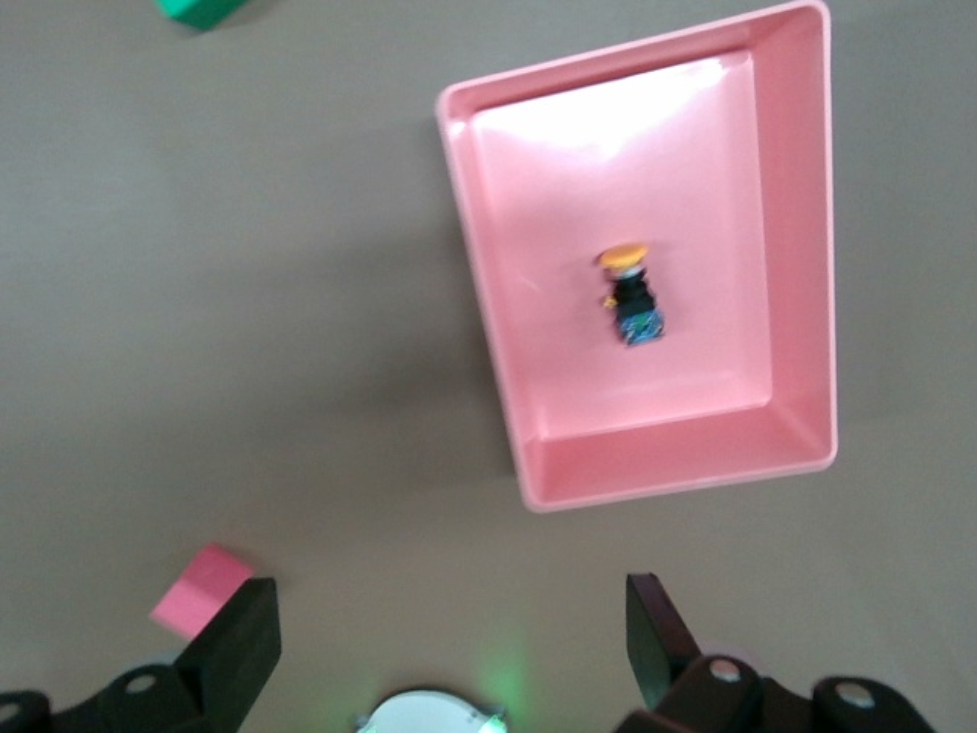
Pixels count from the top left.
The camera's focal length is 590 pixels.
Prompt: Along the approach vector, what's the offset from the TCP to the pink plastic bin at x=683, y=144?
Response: approx. 32.5 centimetres

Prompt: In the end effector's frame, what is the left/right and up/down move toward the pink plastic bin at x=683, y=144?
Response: 16.5 centimetres right / 20.1 centimetres up

